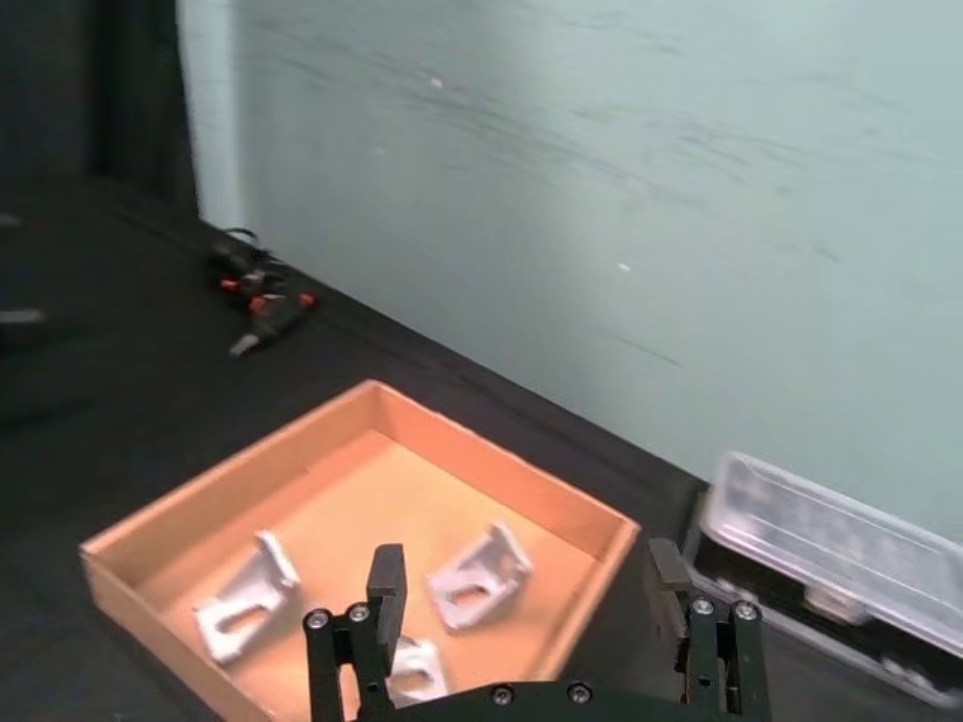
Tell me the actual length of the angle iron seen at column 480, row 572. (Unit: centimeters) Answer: about 5 cm
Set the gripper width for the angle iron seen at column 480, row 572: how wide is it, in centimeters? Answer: about 4 cm
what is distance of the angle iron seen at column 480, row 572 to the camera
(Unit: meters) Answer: about 0.33 m
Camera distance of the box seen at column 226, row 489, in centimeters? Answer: about 32 cm
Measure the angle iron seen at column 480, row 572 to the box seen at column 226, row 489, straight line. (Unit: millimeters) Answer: about 147 mm
